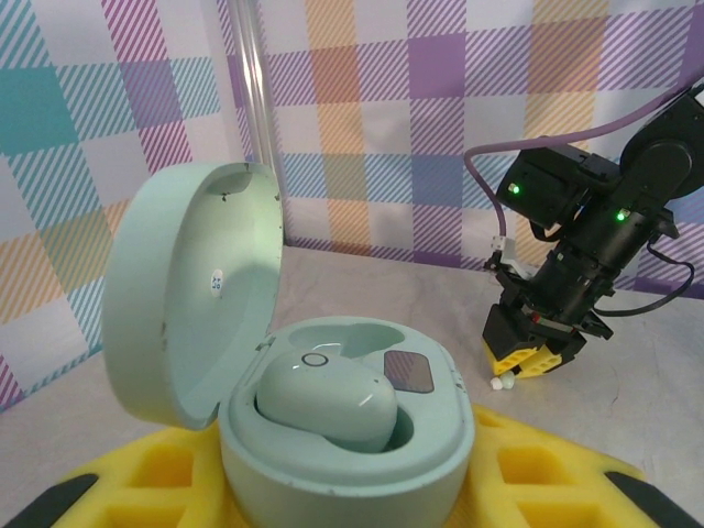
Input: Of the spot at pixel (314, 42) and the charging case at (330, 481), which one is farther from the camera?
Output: The spot at pixel (314, 42) lies farther out.
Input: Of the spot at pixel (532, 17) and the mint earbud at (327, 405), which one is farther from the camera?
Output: The spot at pixel (532, 17) lies farther out.
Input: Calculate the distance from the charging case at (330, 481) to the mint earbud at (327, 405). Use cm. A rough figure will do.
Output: Looks like 1 cm.
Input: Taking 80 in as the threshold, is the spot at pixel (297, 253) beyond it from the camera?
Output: No
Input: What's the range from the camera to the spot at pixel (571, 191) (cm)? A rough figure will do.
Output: 36 cm from the camera.
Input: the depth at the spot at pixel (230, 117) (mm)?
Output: 780 mm or so.
